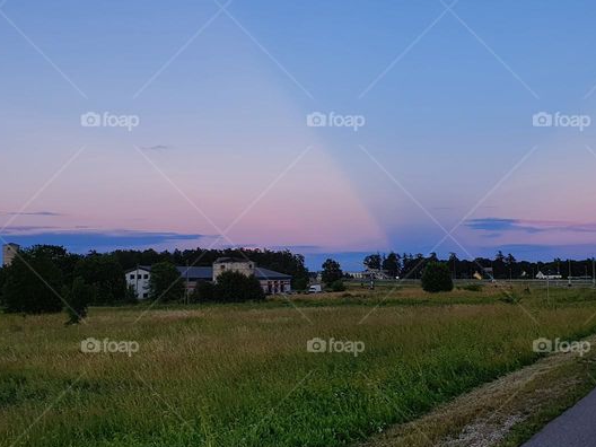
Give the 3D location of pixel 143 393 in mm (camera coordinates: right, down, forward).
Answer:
(-2598, 2872, 13811)

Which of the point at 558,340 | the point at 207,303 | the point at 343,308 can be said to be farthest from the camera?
the point at 207,303

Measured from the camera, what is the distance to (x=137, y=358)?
63.2 ft

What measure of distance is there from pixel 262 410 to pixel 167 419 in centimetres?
142

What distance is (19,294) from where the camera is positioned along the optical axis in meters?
57.3

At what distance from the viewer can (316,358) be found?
17.8 meters

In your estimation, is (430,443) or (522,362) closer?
(430,443)

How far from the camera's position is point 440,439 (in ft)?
33.3

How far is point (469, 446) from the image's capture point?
9.63 metres

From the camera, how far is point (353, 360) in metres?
17.9

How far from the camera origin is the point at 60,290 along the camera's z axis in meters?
55.6

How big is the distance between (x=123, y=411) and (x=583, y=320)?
1072 inches

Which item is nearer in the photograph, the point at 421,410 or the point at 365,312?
the point at 421,410

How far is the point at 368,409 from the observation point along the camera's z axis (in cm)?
1234

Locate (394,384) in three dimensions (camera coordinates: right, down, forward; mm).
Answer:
(1751, 2913, 14688)

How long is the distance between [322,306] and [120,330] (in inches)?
1041

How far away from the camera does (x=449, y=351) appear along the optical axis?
19.2 m

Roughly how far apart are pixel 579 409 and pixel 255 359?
24.2ft

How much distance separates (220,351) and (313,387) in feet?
19.8

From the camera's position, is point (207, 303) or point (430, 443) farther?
point (207, 303)

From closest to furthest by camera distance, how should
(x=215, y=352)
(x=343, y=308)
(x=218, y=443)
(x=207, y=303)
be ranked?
(x=218, y=443) → (x=215, y=352) → (x=343, y=308) → (x=207, y=303)

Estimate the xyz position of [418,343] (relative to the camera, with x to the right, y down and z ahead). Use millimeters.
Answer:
(3131, 3129, 21044)

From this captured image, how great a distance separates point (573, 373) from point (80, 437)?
1027 cm
